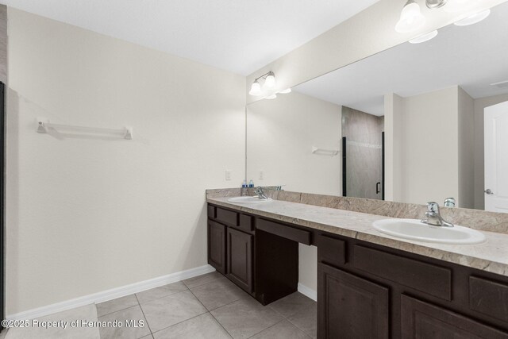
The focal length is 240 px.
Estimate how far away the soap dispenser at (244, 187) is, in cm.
294.9
